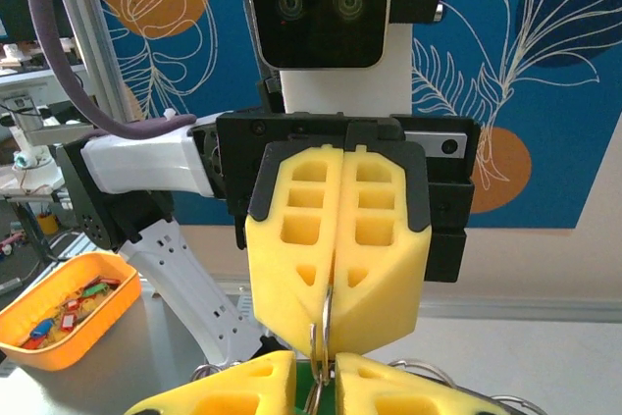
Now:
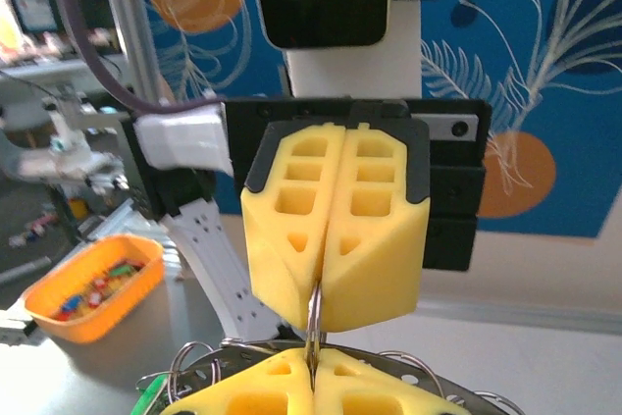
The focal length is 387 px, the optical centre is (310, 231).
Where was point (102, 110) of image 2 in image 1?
[68, 123]
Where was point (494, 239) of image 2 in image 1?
[474, 235]
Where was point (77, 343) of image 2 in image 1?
[50, 371]
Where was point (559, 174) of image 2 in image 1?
[535, 166]
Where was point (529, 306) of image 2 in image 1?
[512, 299]
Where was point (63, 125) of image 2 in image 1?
[24, 140]
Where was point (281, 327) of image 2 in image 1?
[262, 337]
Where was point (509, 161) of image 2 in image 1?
[485, 156]
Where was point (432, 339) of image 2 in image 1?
[420, 340]
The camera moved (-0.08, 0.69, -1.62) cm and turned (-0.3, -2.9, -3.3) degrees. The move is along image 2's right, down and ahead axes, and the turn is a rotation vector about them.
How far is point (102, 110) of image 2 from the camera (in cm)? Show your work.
In image 1: (68, 123)
Lens distortion: small
Without the rotation = (68, 123) rotated by (0.3, 2.9, 3.3) degrees = (100, 111)
Parallax in x = 100 − 102 = -2 px, too small to triangulate
Estimated depth ≈ 78.8 cm
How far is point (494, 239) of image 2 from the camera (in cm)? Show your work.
In image 1: (474, 235)
Lens distortion: small
Without the rotation = (474, 235) rotated by (0.3, 2.9, 3.3) degrees = (497, 243)
Parallax in y = 243 − 239 = 4 px, too small to triangulate
Estimated depth ≈ 71.9 cm
